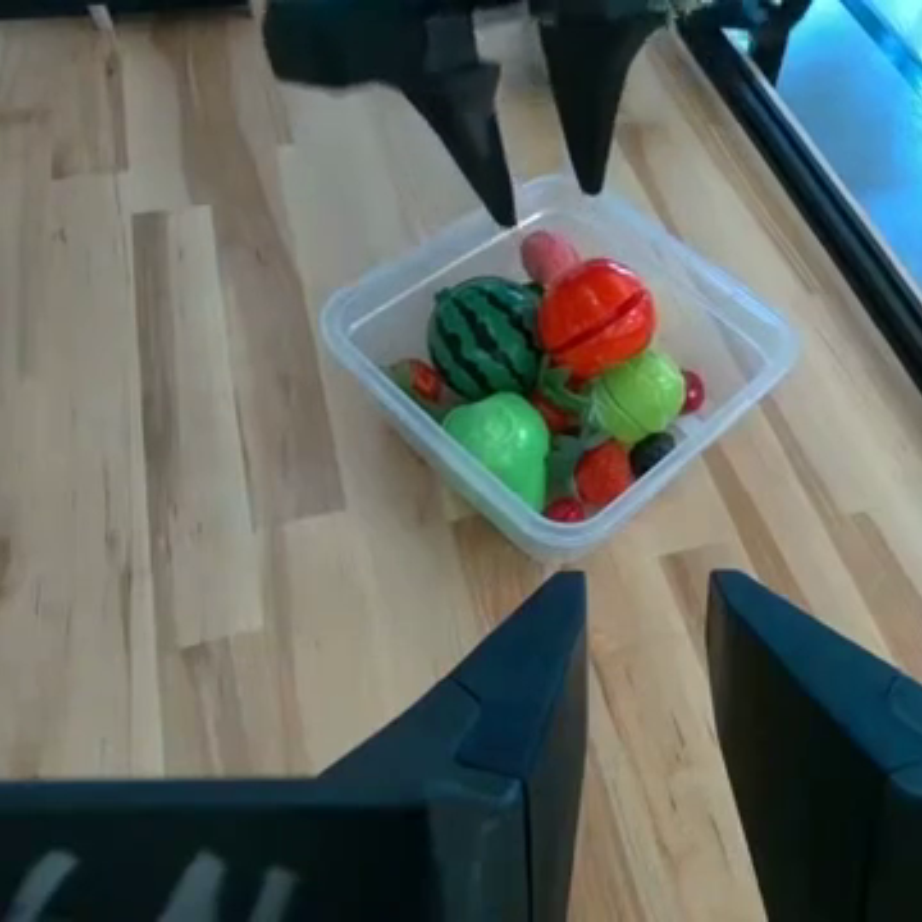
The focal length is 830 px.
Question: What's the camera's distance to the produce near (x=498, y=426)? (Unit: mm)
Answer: Approximately 373 millimetres.

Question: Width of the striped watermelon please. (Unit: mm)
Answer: Approximately 53 millimetres.

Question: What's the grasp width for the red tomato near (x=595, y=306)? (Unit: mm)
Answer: Approximately 54 millimetres.

